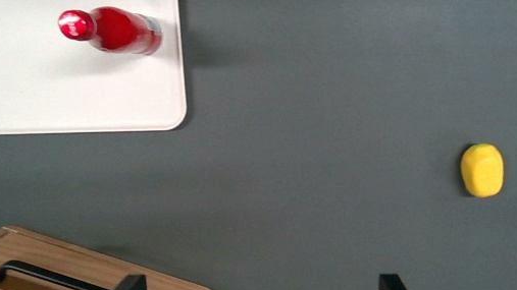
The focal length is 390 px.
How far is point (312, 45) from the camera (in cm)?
54.7
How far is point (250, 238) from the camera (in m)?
0.61
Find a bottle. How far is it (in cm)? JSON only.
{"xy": [113, 30], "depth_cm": 41.4}
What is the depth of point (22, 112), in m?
0.57
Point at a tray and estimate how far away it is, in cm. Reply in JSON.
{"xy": [23, 79], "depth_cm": 56.1}
